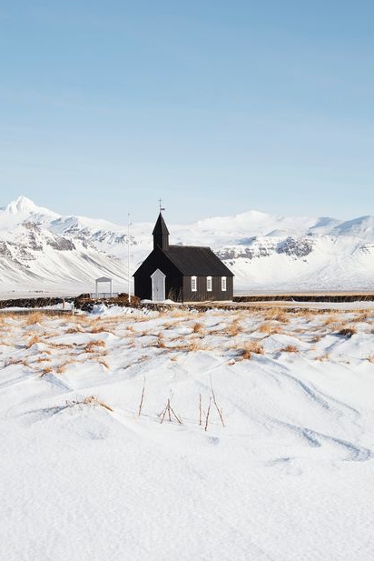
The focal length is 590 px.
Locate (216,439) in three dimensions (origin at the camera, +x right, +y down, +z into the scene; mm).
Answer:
(280, 1510, 5621)

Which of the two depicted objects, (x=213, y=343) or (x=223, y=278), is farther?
(x=223, y=278)

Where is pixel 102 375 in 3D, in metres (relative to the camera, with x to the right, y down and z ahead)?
(-1.19, 1.32, 8.26)

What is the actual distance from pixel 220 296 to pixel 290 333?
4213 centimetres

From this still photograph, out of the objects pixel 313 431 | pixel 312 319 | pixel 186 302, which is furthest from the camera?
pixel 186 302

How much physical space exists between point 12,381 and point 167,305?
1001 inches

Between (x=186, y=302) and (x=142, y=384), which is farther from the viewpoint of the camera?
(x=186, y=302)

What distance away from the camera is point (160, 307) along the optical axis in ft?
102

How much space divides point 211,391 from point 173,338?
3.89m

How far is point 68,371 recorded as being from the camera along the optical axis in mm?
8392

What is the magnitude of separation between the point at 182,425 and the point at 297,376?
2.21 meters

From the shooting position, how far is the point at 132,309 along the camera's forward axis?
2707 cm

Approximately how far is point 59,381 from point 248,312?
437 inches

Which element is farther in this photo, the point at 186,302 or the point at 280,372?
the point at 186,302

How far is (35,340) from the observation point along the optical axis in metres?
10.9

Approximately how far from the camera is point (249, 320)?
14081 millimetres

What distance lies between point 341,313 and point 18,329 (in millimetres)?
8991

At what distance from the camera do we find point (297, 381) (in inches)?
299

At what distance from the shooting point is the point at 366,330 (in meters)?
11.2

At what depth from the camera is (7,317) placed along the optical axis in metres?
17.1

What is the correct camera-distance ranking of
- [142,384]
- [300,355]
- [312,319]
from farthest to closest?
[312,319]
[300,355]
[142,384]

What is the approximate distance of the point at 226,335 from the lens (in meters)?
11.4

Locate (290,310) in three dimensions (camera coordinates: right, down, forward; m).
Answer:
(4.56, 1.32, 26.00)
